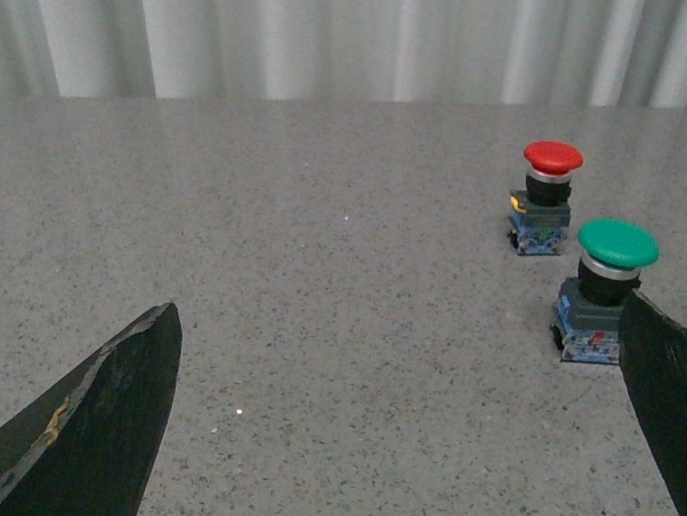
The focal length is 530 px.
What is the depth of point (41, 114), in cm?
64.5
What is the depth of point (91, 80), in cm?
68.5
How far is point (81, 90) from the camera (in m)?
0.684
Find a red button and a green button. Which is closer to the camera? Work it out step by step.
Red button: at (550, 156), depth ≈ 35.5 cm
Green button: at (618, 243), depth ≈ 26.3 cm
Comparison: 26.3 < 35.5
Answer: green button
